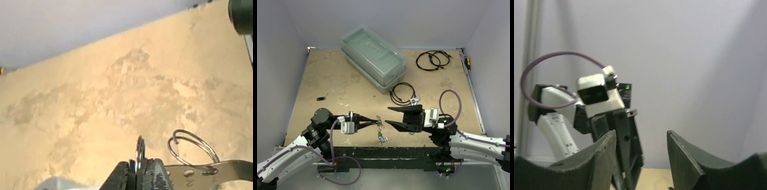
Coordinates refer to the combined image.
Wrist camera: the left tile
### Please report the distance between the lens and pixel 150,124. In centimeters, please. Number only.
57.4

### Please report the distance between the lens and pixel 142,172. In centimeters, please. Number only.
12.8

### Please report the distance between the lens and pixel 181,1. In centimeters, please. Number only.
80.1

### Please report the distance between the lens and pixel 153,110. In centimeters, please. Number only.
59.3

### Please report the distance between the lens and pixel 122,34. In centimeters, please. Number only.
78.8

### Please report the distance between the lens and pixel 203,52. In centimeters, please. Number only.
63.9

